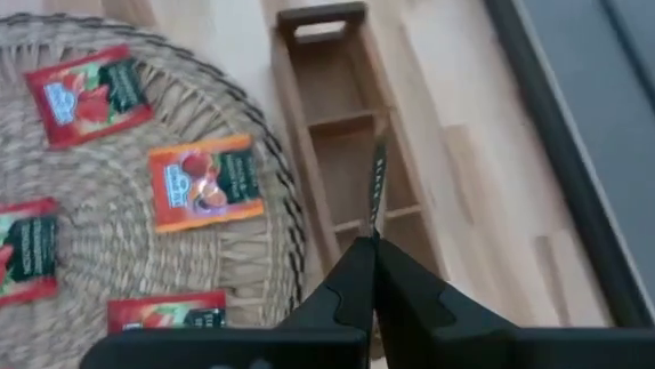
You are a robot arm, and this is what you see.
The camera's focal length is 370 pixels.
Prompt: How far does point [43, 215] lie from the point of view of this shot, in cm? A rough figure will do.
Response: 26 centimetres.

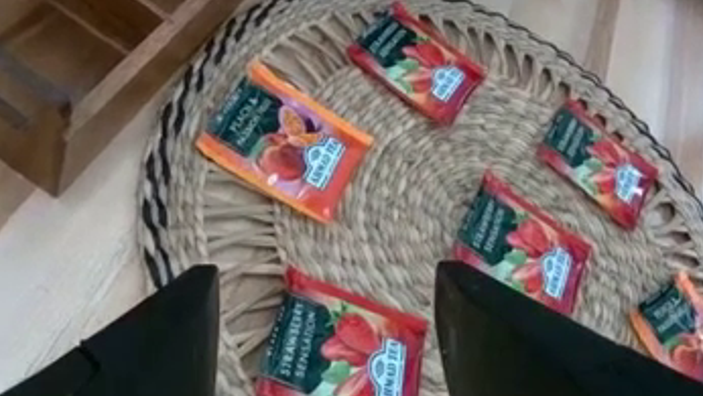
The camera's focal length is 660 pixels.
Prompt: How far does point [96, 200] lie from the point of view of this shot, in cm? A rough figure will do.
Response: 28 centimetres.

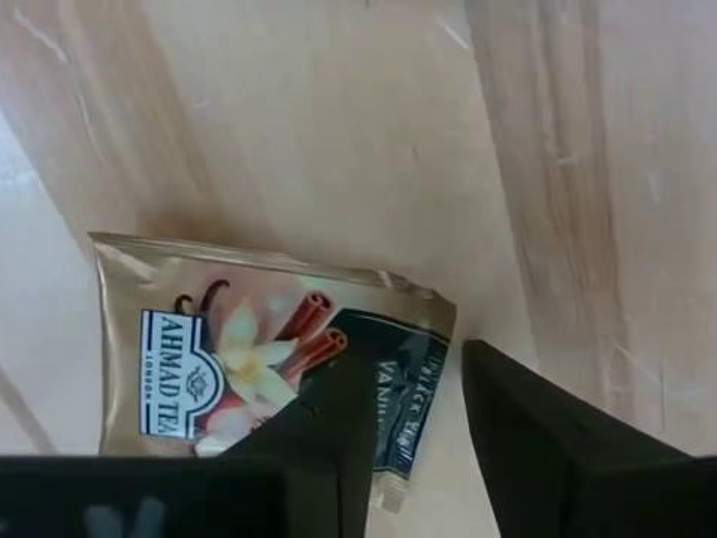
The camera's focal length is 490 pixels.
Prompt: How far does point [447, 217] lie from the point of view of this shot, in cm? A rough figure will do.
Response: 9 centimetres.

